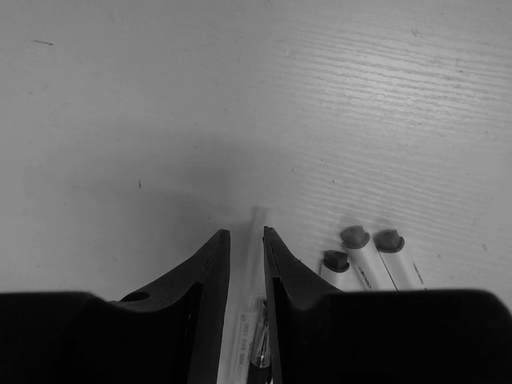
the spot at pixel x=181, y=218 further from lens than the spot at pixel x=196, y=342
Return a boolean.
True

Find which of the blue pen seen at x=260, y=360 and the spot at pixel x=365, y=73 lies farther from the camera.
Comparing the spot at pixel x=365, y=73 and the blue pen seen at x=260, y=360, the more distant object is the blue pen seen at x=260, y=360.

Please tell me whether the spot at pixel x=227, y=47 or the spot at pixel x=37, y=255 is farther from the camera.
Between the spot at pixel x=227, y=47 and the spot at pixel x=37, y=255, the more distant from the lens is the spot at pixel x=37, y=255.

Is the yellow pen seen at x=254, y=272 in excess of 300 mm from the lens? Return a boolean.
False

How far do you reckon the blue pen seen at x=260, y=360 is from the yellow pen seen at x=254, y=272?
The distance separating the blue pen seen at x=260, y=360 and the yellow pen seen at x=254, y=272 is roughly 49 mm.

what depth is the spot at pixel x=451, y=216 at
The estimated depth of the spot at pixel x=451, y=216 from the camera is 149 mm.

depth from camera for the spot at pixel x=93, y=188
The range from the camera to the spot at pixel x=93, y=188 is 161 mm.

